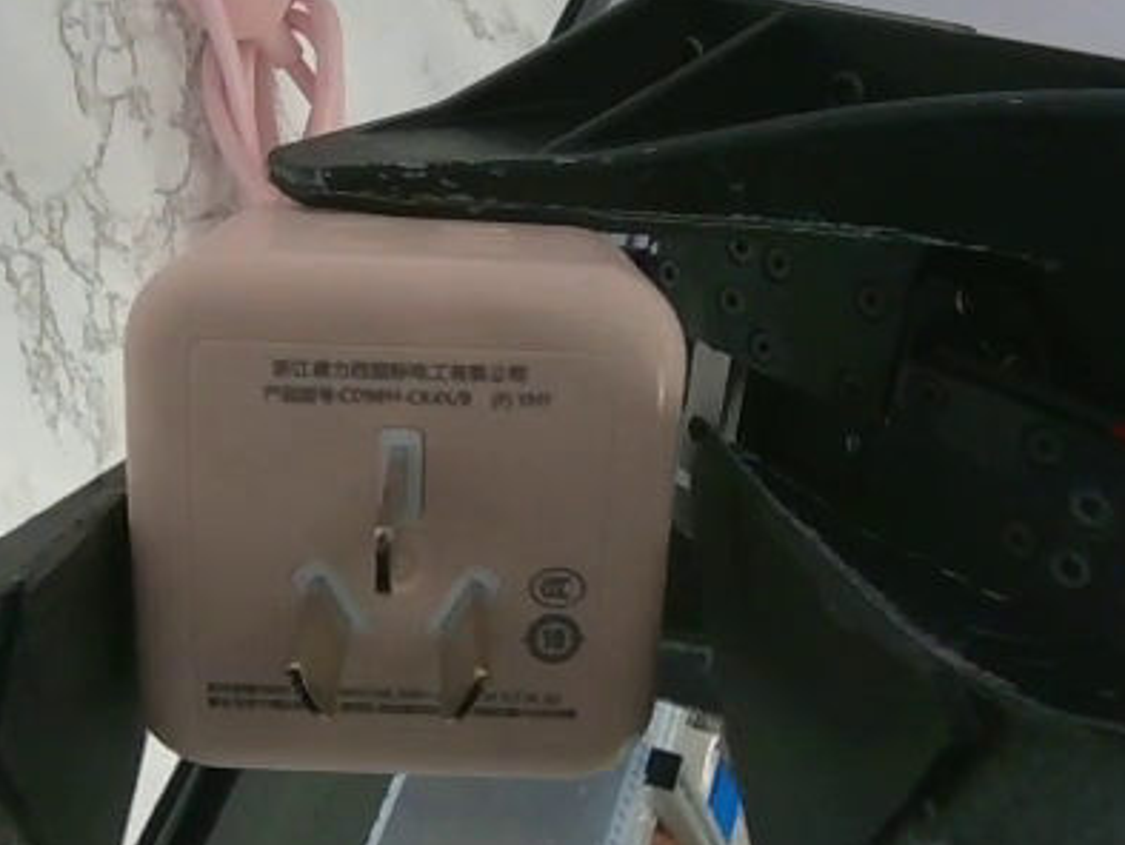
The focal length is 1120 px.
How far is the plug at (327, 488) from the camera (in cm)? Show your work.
Physical span ≈ 5.4 cm
Endpoints: (131, 483), (668, 497)
Span in pixels = √((668 - 131)² + (497 - 483)²) = 537 px
Distance from the camera = focal length × physical span / span in pixels = 1120 × 5.4 / 537 = 11.3 cm
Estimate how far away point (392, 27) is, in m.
0.47
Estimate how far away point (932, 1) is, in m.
0.73
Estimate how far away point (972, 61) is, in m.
0.15
